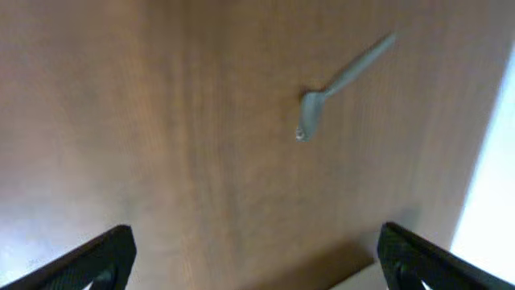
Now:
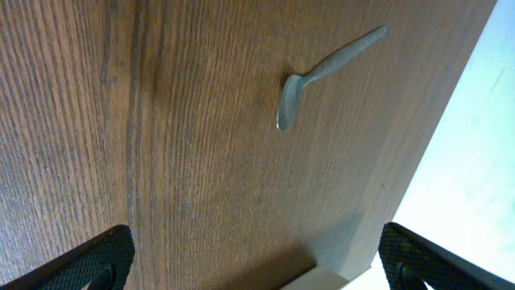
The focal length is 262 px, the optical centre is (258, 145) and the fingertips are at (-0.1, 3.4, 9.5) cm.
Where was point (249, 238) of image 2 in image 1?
[297, 234]
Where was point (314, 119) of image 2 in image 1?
[340, 125]
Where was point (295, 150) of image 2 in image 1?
[326, 153]
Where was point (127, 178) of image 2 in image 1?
[193, 190]
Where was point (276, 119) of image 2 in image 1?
[301, 130]
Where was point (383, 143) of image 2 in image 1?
[424, 137]
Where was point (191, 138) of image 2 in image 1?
[233, 156]
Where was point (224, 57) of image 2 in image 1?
[249, 92]
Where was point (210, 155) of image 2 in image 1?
[251, 167]
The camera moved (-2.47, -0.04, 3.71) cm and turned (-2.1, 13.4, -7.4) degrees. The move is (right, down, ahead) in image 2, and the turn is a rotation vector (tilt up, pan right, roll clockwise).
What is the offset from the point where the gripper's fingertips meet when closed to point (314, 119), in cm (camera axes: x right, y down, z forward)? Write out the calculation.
Same point in image 1: (340, 125)
Lens distortion: small
Without the rotation = (340, 125) rotated by (2.1, -13.4, 7.4) degrees = (279, 123)
Parallax in x = 279 - 314 = -35 px
Pixels from centre = 279 - 258 = 21 px
Depth = (focal length × move right - pixels from centre × move ahead) / parallax = (262 × (-2.47) - 21 × 3.71) / (-35) = (-647.14 - 77.91) / (-35) = -725.05 / (-35) = 20.7 cm
Right of the camera = (x - centre x) × depth / focal length = (314 - 258) × 20.7 / 262 = 4.4 cm
Down from the camera = (y - centre y) × depth / focal length = (119 - 145) × 20.7 / 262 = -2.1 cm
From the fingertips = (right, down, depth) - fingertips = (4.4, -2.1, 20.7) - (-0.1, 3.4, 9.5) = (4.5, -5.5, 11.2) cm
Between the fingers? no
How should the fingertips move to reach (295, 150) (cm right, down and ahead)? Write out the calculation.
Same point in image 1: (326, 153)
Lens distortion: small
Without the rotation = (326, 153) rotated by (2.1, -13.4, 7.4) degrees = (262, 148)
Parallax in x = 262 - 295 = -33 px
Pixels from centre = 262 - 258 = 4 px
Depth = (focal length × move right - pixels from centre × move ahead) / parallax = (262 × (-2.47) - 4 × 3.71) / (-33) = (-647.14 - 14.84) / (-33) = -661.98 / (-33) = 20.1 cm
Right of the camera = (x - centre x) × depth / focal length = (295 - 258) × 20.1 / 262 = 2.8 cm
Down from the camera = (y - centre y) × depth / focal length = (150 - 145) × 20.1 / 262 = 0.4 cm
From the fingertips = (right, down, depth) - fingertips = (2.8, 0.4, 20.1) - (-0.1, 3.4, 9.5) = (2.9, -3.0, 10.6) cm
Between the fingers? no
